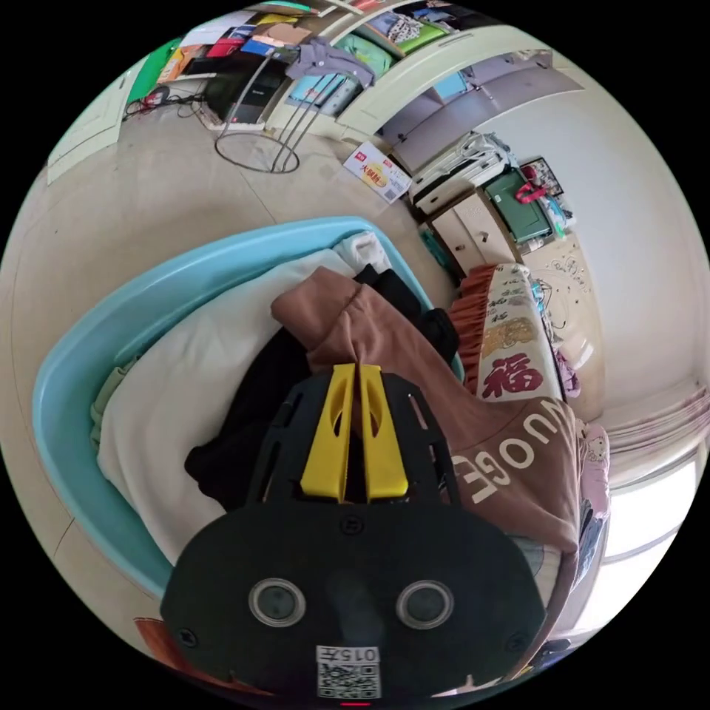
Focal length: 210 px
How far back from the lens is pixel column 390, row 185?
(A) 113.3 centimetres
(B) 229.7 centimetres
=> (A)
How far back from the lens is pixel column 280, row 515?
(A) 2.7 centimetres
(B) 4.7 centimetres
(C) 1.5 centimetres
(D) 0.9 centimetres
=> (B)
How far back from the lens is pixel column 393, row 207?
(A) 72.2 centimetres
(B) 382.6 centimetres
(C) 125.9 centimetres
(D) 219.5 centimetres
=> (C)
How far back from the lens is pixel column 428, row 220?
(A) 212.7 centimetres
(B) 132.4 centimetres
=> (B)
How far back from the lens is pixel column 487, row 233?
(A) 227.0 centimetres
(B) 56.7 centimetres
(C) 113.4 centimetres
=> (C)
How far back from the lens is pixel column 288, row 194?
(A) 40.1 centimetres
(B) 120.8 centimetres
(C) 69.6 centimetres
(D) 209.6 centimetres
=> (C)
